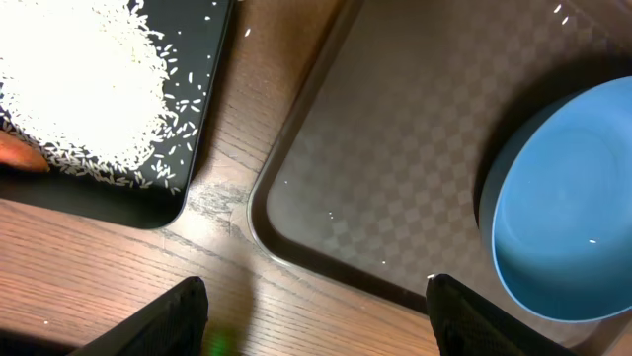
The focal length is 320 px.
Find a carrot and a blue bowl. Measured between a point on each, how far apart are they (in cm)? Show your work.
Carrot: pixel (21, 157), depth ≈ 21.6 cm
Blue bowl: pixel (556, 222), depth ≈ 30.6 cm
Gap across the image ≈ 43.5 cm
Depth gap = 30.6 - 21.6 = 9.0 cm
Straight-line distance = √(gap across the image² + depth gap²) = √(43.5² + 9.0²) = 44.4 cm
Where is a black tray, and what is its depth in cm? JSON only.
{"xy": [132, 207], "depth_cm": 23.1}
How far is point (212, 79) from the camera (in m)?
0.226
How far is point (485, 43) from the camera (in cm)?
25.1
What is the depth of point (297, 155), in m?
0.254
